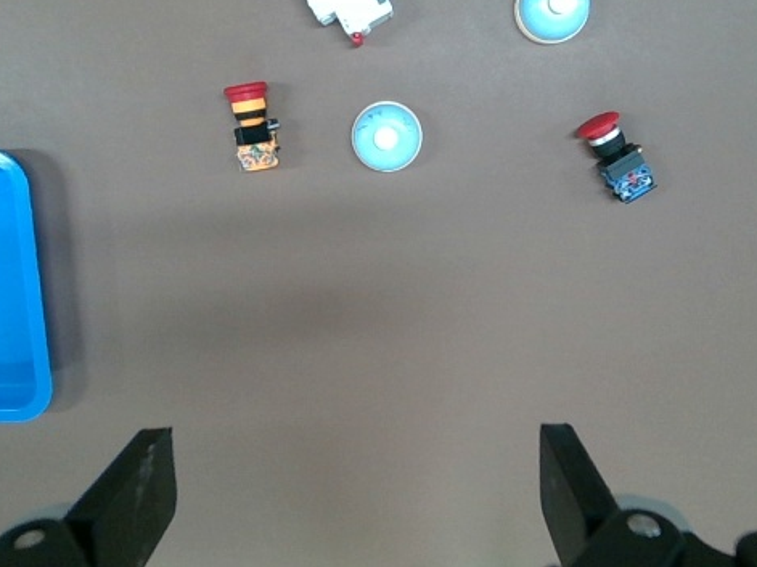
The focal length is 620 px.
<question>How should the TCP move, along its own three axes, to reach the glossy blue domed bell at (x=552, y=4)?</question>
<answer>0.143 m right, then 0.190 m up, then 0.375 m forward</answer>
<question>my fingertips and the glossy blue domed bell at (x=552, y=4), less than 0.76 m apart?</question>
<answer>yes</answer>
